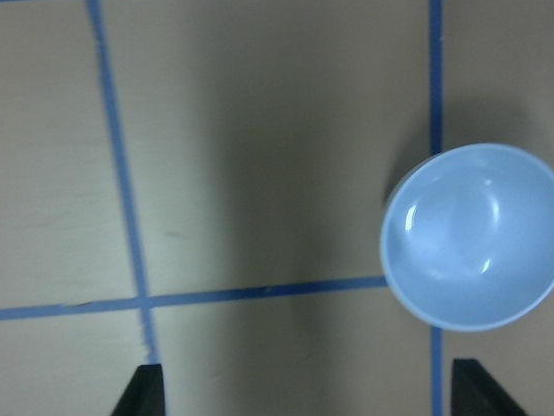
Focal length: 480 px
The camera is separated from point (180,110) by 34.1 centimetres.
Looking through the camera, point (137,415) is about 11.3 centimetres away.
The distance from the camera to point (33,233) is 36.1 centimetres.
The distance from point (33,233) to point (43,138) is 7.4 centimetres.
Point (43,138) has a depth from the camera of 34.1 centimetres.
Of point (104,277) and point (393,2), the one in front from the camera's view is point (393,2).
